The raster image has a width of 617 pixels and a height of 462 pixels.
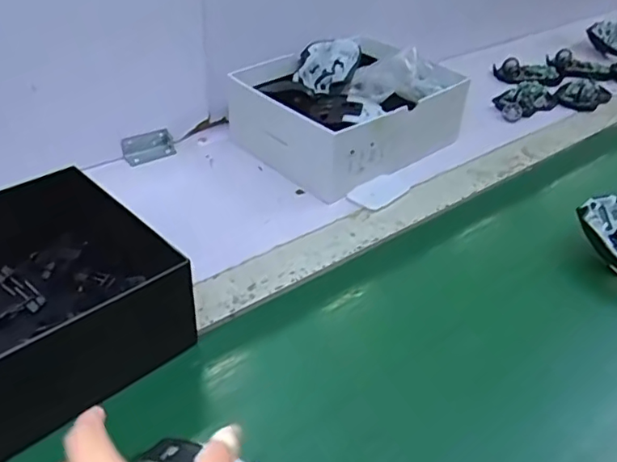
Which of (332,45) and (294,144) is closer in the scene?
(294,144)

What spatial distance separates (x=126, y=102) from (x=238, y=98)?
135mm

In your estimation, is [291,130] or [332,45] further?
[332,45]

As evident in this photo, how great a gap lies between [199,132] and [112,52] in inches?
5.59

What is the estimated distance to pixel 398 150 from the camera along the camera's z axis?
26.31 inches

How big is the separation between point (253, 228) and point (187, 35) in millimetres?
266

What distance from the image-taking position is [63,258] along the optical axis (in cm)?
51.1

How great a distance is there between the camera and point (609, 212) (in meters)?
0.595

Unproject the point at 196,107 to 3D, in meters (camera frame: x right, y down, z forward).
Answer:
(-0.142, -0.156, 0.732)

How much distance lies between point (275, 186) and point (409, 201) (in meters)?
0.155

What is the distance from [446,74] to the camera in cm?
73.5

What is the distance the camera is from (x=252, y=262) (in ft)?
1.810

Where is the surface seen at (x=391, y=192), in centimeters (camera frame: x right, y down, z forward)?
(9.3, -4.3, 64.4)

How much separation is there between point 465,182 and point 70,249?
444 mm

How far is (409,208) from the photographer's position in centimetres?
62.4

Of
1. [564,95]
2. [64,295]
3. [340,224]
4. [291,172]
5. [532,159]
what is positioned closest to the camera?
[64,295]

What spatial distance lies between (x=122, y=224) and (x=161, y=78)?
0.292 m

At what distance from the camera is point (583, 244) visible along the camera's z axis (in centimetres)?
57.8

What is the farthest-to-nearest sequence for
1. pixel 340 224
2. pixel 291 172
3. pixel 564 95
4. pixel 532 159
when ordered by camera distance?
1. pixel 564 95
2. pixel 532 159
3. pixel 291 172
4. pixel 340 224

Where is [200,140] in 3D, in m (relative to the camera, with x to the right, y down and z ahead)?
(-0.139, -0.117, 0.747)

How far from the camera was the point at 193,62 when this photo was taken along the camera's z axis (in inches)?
27.90

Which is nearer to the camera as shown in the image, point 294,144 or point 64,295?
point 64,295

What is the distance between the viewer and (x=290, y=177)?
0.674 m
